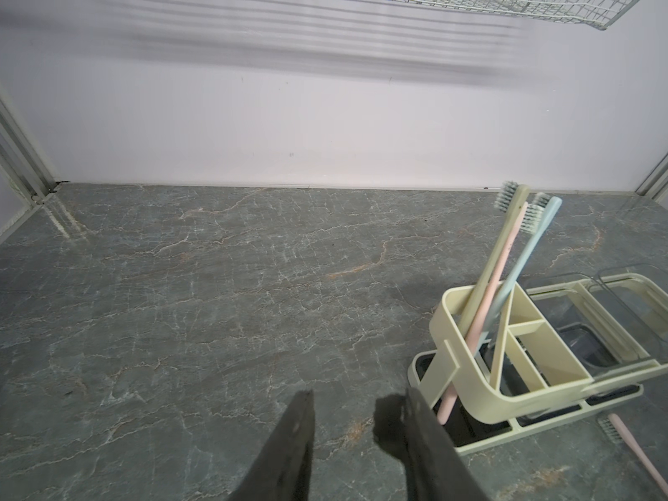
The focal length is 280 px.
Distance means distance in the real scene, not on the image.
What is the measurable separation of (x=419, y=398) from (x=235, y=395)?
230 mm

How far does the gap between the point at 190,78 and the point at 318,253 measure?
0.987ft

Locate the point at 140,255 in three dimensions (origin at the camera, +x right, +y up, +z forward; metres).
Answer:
(-0.242, -0.006, 0.372)

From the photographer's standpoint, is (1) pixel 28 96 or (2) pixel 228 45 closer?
(2) pixel 228 45

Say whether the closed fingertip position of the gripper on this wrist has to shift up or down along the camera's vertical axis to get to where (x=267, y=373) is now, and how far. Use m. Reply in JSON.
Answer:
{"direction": "down", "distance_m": 0.061}

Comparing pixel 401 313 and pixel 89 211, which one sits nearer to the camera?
pixel 401 313

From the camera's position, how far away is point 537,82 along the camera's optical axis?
0.45 m

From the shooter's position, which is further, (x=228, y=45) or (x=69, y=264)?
(x=228, y=45)

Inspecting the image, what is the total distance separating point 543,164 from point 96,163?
0.82m

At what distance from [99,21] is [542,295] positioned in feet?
1.93

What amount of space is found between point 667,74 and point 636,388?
21.08 inches

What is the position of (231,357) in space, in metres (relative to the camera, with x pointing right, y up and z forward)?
(-0.099, -0.098, 0.286)

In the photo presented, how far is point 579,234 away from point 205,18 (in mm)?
644

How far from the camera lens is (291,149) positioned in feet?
1.61

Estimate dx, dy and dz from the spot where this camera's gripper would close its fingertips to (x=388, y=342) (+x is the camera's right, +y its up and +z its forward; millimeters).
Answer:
(54, -44, 207)

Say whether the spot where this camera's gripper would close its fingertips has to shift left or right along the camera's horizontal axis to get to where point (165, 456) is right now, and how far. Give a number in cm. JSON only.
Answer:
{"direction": "left", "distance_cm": 13.7}

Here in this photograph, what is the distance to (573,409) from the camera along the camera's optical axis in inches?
9.82

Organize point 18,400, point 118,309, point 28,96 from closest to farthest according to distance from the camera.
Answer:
point 18,400, point 118,309, point 28,96

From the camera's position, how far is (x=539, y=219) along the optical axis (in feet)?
0.63

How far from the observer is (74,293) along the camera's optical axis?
329 mm

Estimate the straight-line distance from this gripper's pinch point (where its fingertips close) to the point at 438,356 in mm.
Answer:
135

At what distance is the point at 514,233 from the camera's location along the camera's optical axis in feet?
0.62

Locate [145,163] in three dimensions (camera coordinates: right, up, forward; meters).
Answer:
(-0.314, 0.137, 0.491)

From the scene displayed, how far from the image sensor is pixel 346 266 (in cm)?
37.5

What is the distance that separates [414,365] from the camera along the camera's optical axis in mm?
268

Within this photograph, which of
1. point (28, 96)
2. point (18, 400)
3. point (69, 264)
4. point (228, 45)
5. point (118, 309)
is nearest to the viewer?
point (18, 400)

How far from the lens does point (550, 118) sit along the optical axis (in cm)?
48.6
